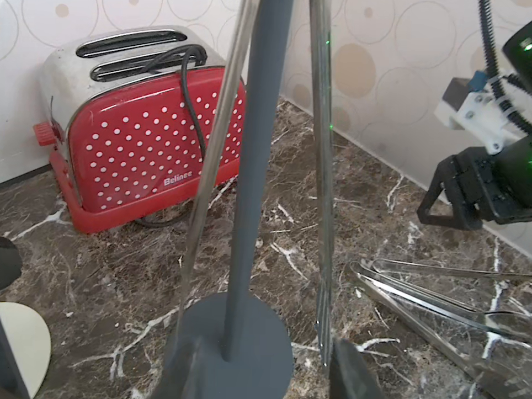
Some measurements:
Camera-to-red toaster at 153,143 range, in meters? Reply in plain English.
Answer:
Roughly 0.474 m.
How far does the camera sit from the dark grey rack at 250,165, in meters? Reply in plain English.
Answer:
Depth: 0.237 m.
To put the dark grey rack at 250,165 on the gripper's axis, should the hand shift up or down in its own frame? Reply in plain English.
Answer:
Move the gripper down.
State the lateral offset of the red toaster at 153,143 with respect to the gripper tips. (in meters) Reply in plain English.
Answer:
Approximately 0.142 m left.
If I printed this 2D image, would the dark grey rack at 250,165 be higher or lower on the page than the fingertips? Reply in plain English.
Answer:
In the 2D image, the dark grey rack at 250,165 appears higher than the fingertips.
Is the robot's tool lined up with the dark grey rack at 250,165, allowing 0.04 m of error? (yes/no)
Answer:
yes
